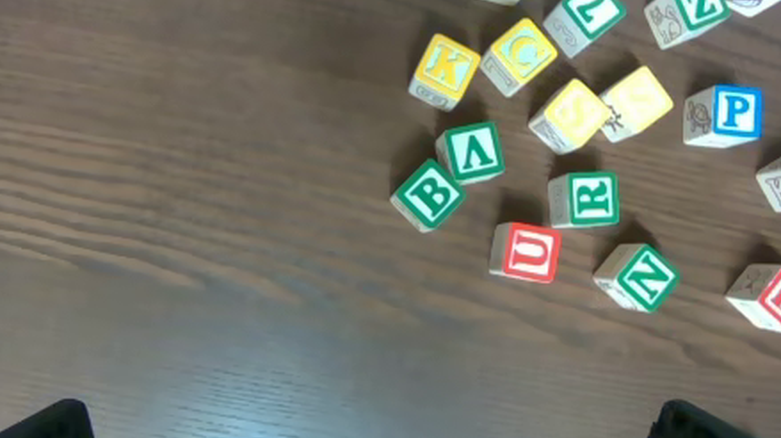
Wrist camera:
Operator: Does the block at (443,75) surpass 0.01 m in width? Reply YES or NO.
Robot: YES.
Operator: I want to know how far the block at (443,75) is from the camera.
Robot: 0.331 m.
